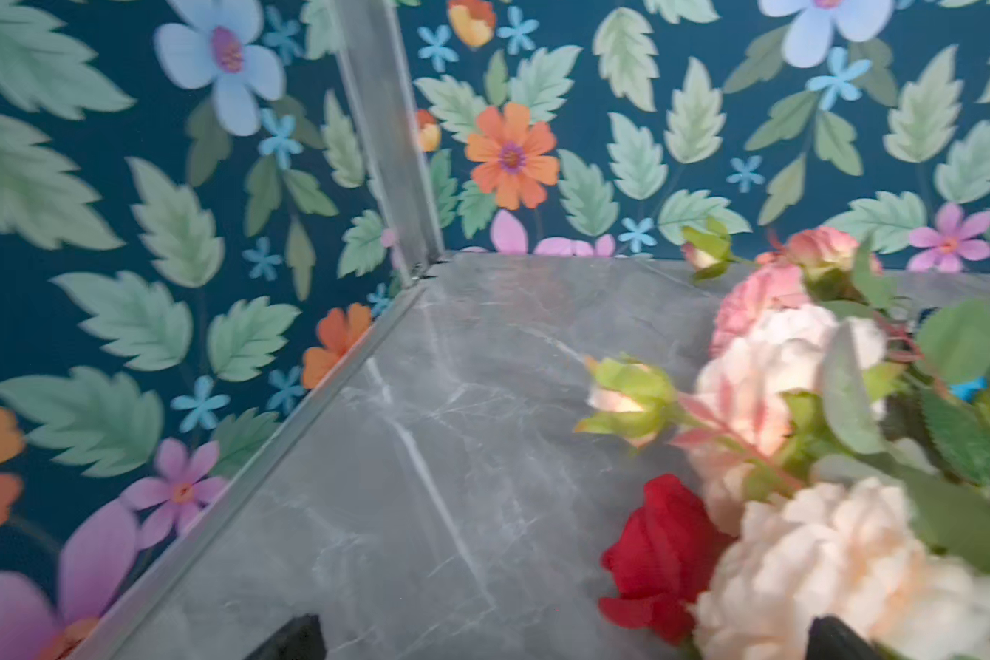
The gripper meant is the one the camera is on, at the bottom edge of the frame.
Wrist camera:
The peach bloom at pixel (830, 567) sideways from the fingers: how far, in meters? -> right 0.059
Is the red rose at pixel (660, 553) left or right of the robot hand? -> right
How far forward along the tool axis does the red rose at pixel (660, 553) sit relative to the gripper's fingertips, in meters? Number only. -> 0.059
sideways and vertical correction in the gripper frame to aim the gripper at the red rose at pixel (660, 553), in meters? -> right 0.032, down 0.038
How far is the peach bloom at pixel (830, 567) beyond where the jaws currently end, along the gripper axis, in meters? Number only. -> 0.017
